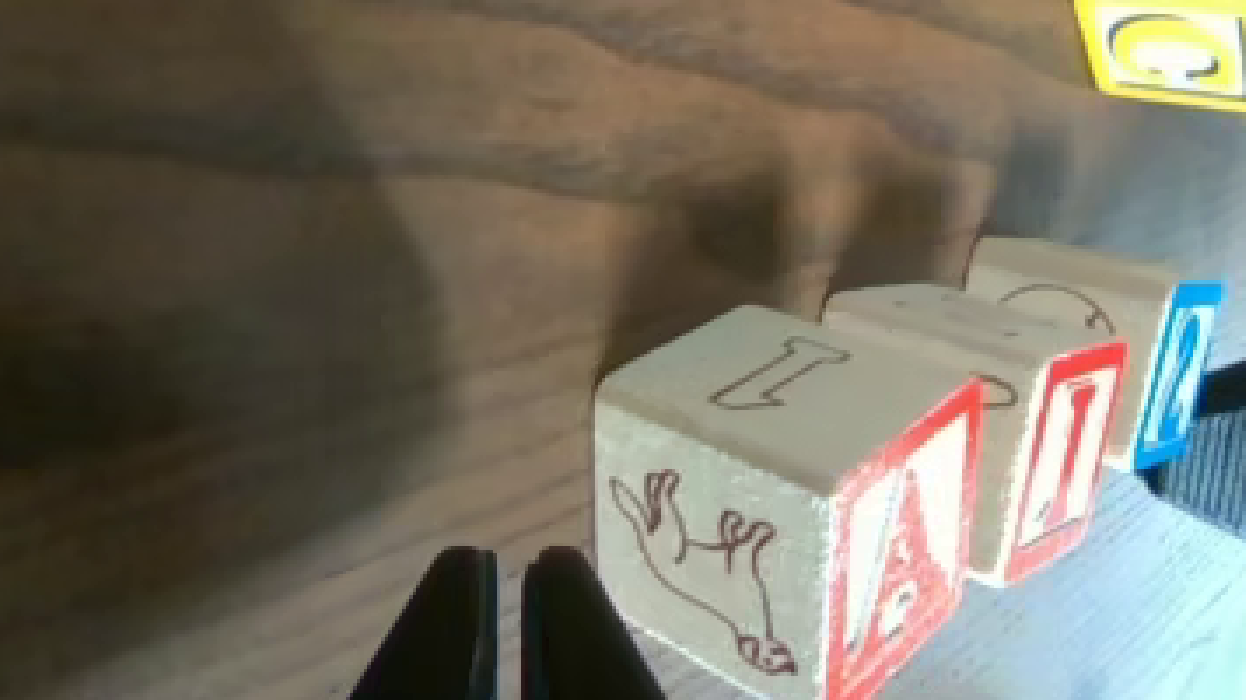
Estimate how far from the lens the block at column 785, row 435 is. (in cm)
11.1 centimetres
How wide is the block at column 785, row 435, for grasping purposes? (in cm)
4.4 centimetres
